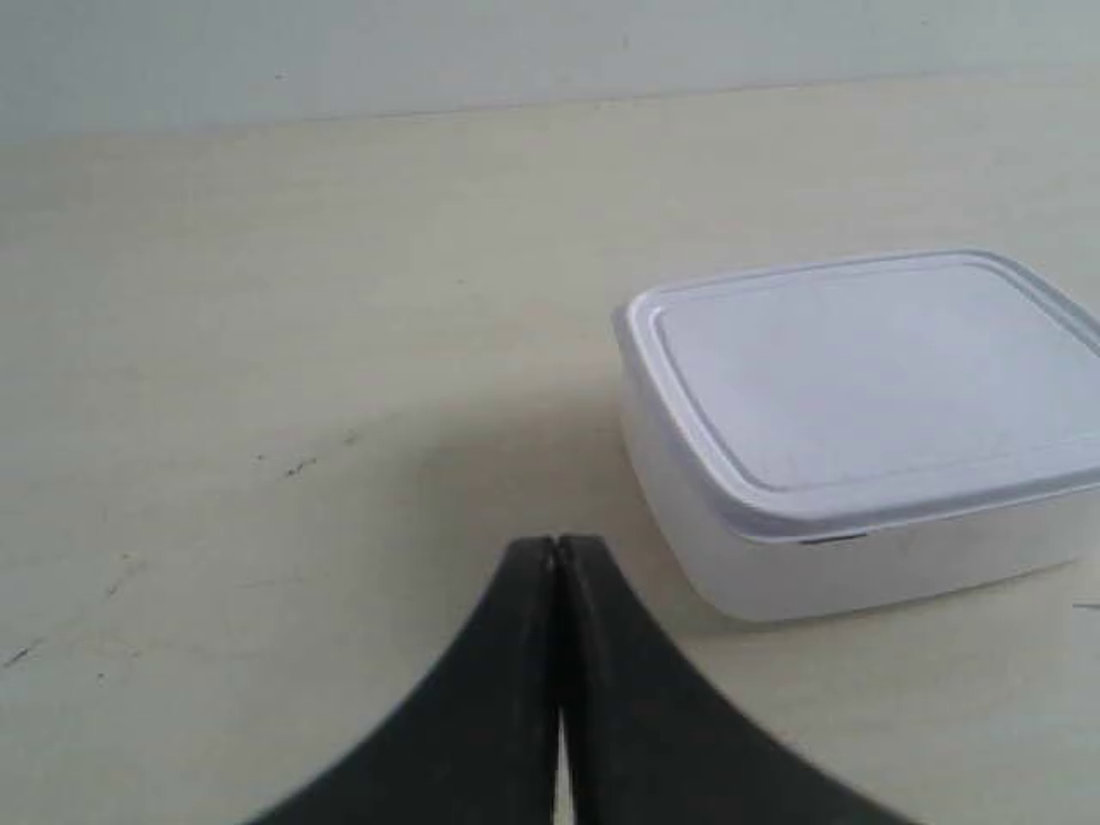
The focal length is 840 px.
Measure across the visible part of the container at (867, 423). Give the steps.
True span ≈ 14.3 cm
Opposite edges: (846, 262), (890, 603)
Span in pixels = √((890 − 846)² + (603 − 262)²) = 344 px
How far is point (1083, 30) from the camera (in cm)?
71.2
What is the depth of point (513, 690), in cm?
7.8
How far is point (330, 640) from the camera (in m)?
0.29
